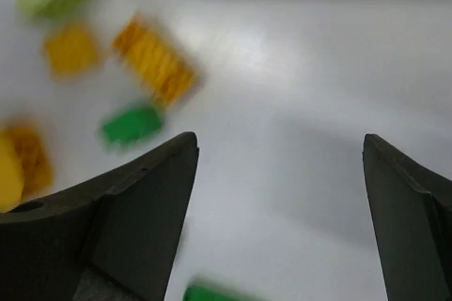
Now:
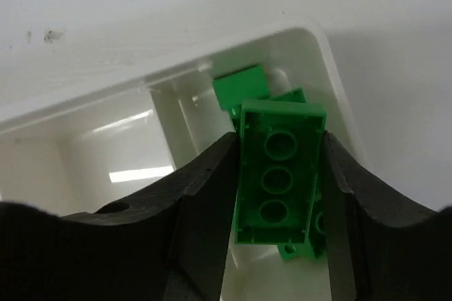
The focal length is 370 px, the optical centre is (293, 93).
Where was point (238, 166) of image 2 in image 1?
on the gripper
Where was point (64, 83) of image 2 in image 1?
out of view
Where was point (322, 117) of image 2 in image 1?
moved
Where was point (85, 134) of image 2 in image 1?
out of view
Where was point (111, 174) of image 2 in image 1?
out of view
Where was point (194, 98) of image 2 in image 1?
out of view
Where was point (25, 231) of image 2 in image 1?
on the gripper
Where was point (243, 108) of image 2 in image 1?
moved
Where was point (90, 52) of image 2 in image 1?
out of view
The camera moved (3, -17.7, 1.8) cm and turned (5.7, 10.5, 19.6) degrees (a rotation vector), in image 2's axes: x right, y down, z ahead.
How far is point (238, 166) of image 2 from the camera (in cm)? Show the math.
In image 1: it moves with the camera, so can't triangulate
Depth by eye ≈ 13.7 cm
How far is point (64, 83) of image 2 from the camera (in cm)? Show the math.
In image 1: out of view, so can't triangulate
Depth by eye ≈ 24.9 cm
